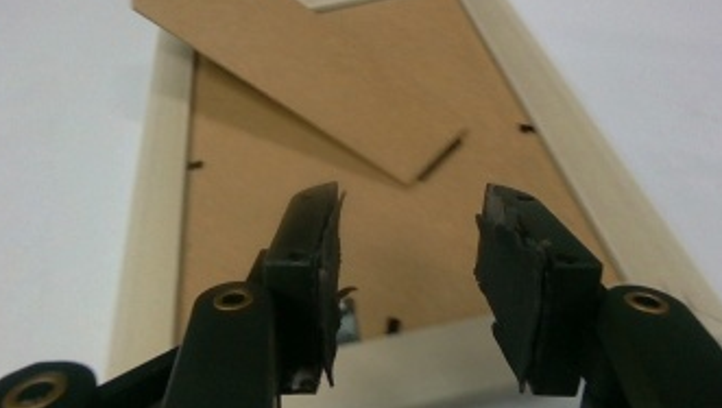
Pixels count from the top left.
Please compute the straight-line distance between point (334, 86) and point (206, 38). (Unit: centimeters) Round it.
approx 7 centimeters
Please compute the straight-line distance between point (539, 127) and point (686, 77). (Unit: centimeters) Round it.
approx 9 centimeters
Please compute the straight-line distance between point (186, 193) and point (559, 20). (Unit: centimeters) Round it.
approx 23 centimeters
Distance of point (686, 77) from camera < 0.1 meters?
no
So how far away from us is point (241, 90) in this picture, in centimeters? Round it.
Around 26 centimeters.
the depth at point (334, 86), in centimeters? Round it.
I'd say 21 centimeters.
